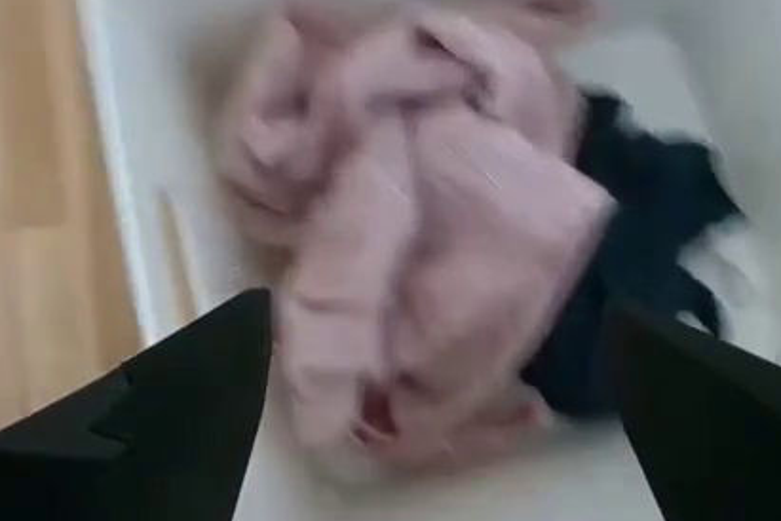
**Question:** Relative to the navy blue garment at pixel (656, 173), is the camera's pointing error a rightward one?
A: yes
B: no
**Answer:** B

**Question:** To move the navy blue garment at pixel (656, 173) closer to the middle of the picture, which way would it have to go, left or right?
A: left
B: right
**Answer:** A

